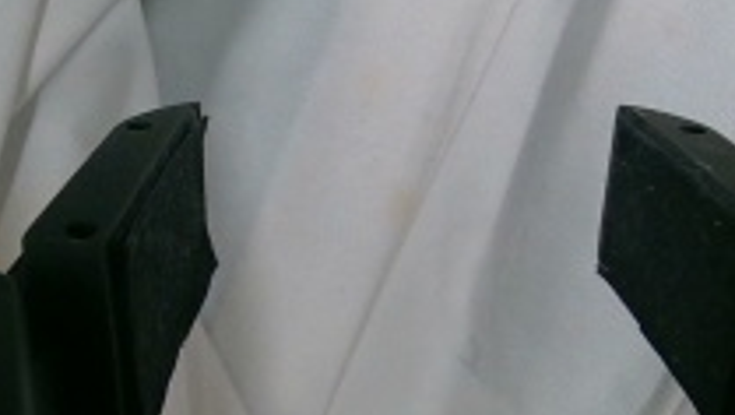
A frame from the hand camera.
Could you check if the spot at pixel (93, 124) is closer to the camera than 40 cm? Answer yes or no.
Yes
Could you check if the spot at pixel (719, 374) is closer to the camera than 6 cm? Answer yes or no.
No
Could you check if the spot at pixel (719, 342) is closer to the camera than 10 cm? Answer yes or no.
Yes
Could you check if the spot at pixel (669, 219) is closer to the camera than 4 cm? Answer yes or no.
No
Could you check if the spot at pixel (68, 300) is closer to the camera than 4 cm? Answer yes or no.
No
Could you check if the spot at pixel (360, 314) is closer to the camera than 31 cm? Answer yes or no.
Yes
